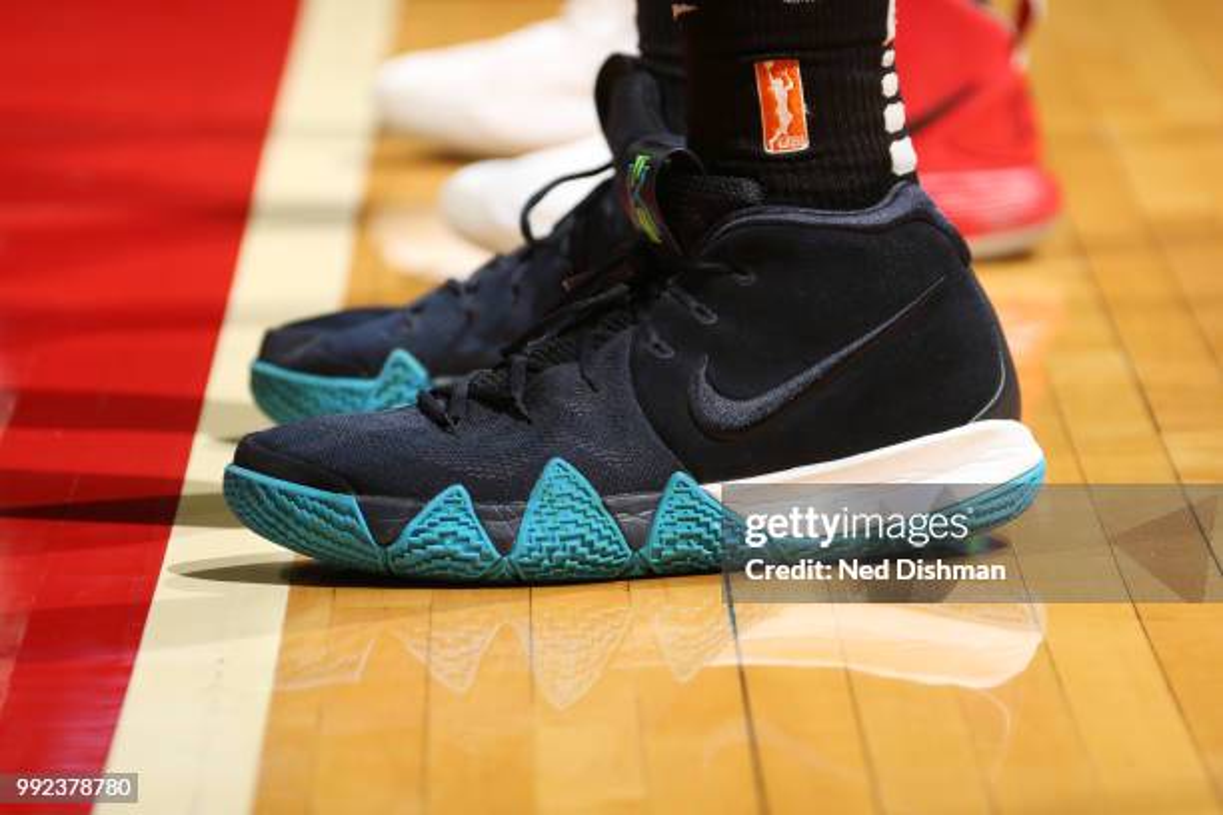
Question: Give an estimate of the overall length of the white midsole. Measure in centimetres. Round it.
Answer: 12cm

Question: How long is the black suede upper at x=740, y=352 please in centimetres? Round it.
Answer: 27cm

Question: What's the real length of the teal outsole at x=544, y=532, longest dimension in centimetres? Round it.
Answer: 27cm

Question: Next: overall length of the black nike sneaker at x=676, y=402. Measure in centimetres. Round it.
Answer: 27cm

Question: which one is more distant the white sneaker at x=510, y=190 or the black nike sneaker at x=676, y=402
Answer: the white sneaker

